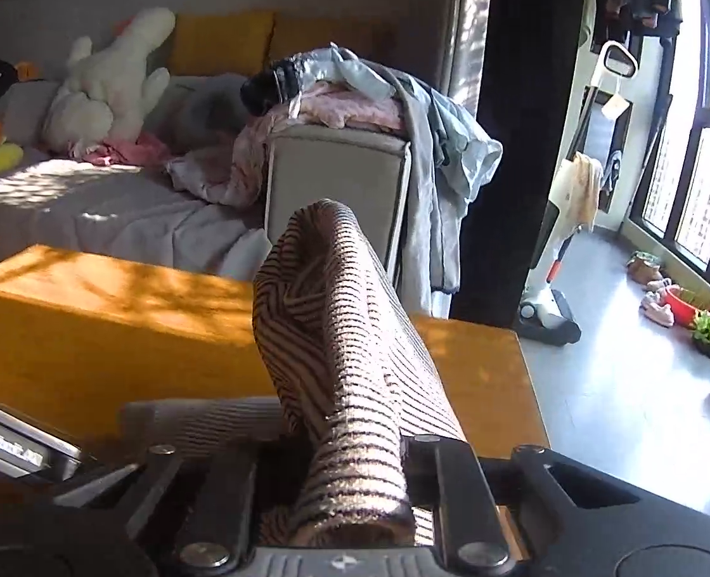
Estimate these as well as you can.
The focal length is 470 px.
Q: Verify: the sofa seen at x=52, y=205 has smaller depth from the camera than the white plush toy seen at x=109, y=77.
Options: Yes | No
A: Yes
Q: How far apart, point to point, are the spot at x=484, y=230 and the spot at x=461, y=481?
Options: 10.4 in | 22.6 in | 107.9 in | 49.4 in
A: 49.4 in
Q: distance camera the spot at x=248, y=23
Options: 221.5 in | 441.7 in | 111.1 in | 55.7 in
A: 55.7 in
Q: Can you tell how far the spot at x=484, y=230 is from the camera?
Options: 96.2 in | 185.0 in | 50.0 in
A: 50.0 in
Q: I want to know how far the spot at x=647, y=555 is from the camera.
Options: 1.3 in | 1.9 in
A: 1.9 in
